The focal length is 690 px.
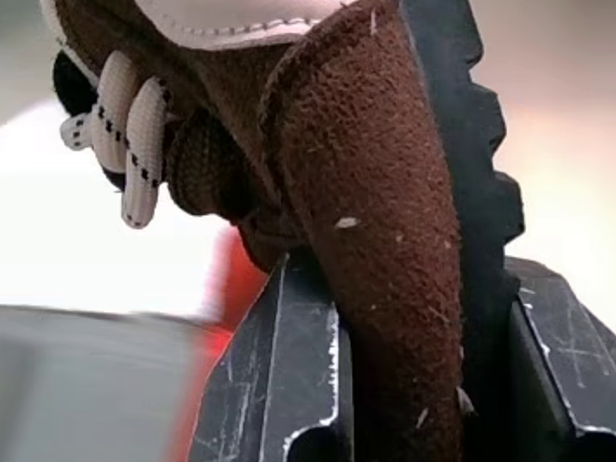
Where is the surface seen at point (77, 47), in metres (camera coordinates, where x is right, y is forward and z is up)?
(-0.036, 0.110, 0.029)

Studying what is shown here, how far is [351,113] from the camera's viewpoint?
66mm

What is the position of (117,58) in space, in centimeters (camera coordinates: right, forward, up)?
(-2.8, 10.2, 2.5)

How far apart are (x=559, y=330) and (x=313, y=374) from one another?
2.6 centimetres

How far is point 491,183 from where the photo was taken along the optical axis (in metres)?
0.07

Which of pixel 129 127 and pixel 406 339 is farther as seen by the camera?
pixel 129 127

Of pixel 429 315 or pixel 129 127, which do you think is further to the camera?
pixel 129 127

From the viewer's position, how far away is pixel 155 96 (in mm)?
98

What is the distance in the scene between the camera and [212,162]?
0.323 ft

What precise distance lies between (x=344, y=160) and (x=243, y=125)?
0.01 metres

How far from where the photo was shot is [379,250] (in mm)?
65

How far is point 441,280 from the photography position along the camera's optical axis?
0.07m

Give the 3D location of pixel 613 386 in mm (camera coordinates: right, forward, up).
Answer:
(29, 62, -15)

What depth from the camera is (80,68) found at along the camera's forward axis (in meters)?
0.11

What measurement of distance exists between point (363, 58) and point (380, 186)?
0.50 inches

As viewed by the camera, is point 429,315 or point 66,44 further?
point 66,44

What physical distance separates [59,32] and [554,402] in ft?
0.30

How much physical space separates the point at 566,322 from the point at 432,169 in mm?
21

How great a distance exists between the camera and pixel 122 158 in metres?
0.11

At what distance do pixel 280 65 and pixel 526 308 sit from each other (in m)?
0.04

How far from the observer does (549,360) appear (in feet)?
0.21
